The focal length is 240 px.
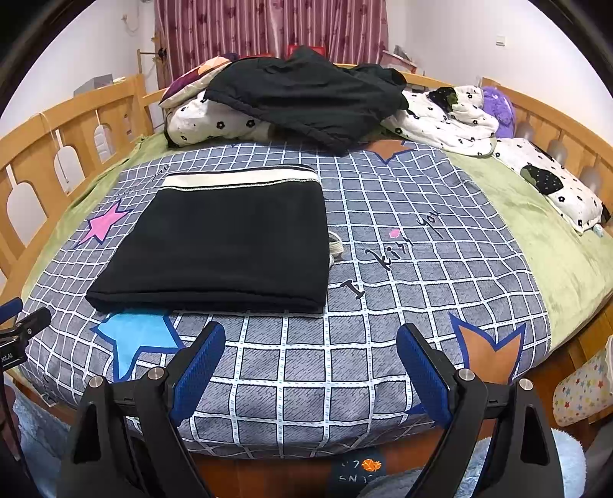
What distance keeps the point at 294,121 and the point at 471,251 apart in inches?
19.18

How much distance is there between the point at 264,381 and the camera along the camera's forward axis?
0.191 metres

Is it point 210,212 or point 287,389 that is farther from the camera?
point 210,212

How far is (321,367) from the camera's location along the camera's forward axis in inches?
7.96

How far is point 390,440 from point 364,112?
671 millimetres

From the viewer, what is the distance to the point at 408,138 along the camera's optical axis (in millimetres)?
678

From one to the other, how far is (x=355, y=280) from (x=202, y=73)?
0.849m

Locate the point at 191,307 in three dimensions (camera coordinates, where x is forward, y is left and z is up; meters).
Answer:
(0.246, 0.138, -0.053)

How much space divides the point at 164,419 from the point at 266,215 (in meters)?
0.274

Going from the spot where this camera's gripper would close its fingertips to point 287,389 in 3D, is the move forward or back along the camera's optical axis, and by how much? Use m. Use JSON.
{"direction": "forward", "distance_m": 0.057}

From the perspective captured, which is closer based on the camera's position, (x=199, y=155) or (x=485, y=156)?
(x=199, y=155)

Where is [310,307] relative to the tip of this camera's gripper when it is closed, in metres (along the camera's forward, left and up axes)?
(0.103, 0.001, -0.009)

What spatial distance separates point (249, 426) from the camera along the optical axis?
170 mm

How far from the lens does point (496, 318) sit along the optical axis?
0.722 feet

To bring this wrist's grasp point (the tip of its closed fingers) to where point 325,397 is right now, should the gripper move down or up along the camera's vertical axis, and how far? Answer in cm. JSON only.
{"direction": "down", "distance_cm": 8.4}

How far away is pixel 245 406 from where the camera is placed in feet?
0.576

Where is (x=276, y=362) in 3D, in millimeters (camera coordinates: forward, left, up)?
(205, 32, -94)

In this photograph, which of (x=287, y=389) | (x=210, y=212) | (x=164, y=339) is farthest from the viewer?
(x=210, y=212)

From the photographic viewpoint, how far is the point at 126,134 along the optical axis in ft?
2.439

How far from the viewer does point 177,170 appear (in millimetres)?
542

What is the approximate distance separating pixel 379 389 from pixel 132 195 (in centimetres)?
66.1

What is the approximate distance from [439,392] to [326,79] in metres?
0.687

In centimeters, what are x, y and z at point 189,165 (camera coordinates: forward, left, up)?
(54.9, 33.2, 26.1)

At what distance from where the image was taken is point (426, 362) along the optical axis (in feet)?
0.252

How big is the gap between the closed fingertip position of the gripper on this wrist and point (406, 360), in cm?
5.6

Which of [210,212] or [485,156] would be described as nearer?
[210,212]

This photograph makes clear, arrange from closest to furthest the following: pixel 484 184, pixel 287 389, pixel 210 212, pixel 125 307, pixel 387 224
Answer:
pixel 287 389 → pixel 125 307 → pixel 210 212 → pixel 387 224 → pixel 484 184
